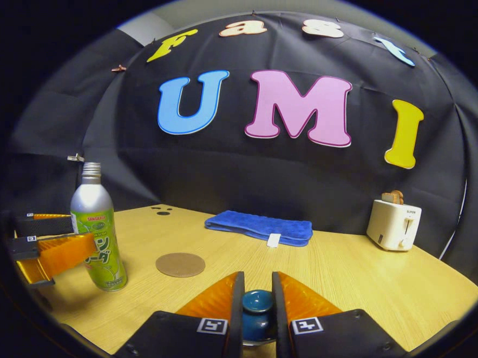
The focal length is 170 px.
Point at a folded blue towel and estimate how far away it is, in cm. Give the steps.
Pixel: (260, 226)
Opposite edges: (204, 222), (311, 236)
Span in pixels = √((311 - 204)² + (236 - 222)²) = 108 px
True span ≈ 37.6 cm
Distance from the camera = focal length × true span / span in pixels = 170 × 37.6 / 108 = 59.2 cm
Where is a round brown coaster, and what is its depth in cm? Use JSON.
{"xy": [180, 264], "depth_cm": 29.9}
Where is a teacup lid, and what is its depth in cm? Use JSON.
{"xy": [256, 303], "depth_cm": 9.6}
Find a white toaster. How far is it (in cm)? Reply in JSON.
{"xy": [393, 225], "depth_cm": 42.5}
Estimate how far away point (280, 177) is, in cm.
64.8
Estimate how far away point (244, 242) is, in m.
0.496
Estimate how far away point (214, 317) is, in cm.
7.2
